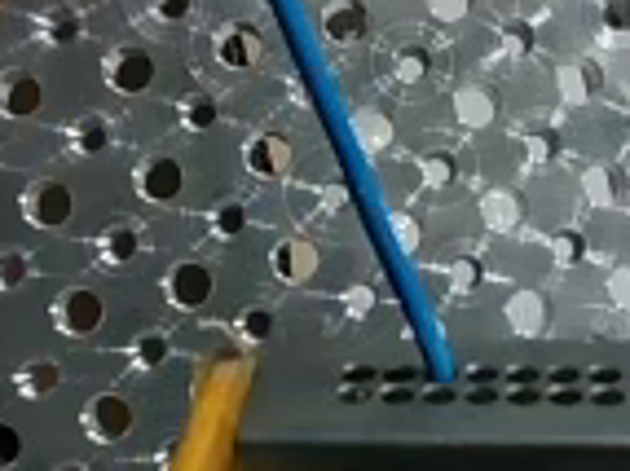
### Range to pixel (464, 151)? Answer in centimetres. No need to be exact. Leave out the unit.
25

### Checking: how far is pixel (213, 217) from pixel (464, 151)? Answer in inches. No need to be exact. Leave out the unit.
2

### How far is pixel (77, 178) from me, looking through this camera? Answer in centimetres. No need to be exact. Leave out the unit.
25

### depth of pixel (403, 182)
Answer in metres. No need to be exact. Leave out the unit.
0.25

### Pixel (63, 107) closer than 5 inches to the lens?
Nope.

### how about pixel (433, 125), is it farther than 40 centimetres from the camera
Nope.

